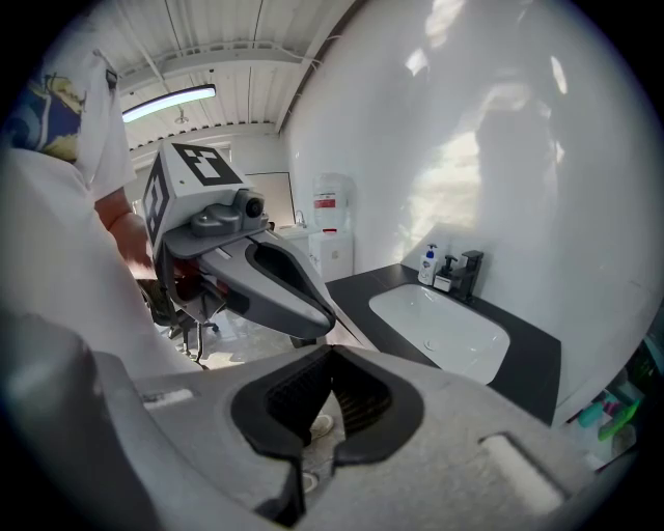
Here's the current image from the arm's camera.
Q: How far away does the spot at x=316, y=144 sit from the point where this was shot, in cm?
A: 141.3 cm
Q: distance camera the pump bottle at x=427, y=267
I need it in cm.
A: 57.3 cm
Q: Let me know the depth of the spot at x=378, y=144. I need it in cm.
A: 75.4 cm
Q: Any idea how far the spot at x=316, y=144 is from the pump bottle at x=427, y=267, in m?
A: 1.643 m
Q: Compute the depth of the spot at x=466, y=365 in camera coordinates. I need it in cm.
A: 35.7 cm
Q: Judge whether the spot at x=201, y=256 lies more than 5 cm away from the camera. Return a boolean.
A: true
